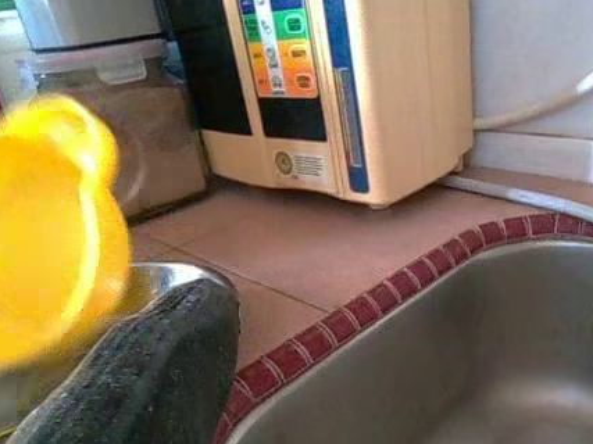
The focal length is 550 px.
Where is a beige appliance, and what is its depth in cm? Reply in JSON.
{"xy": [327, 63], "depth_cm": 37.2}
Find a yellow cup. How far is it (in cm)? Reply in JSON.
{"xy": [3, 239], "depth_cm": 23.4}
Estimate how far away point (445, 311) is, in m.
0.376
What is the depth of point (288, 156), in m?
0.436
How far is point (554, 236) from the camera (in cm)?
38.9
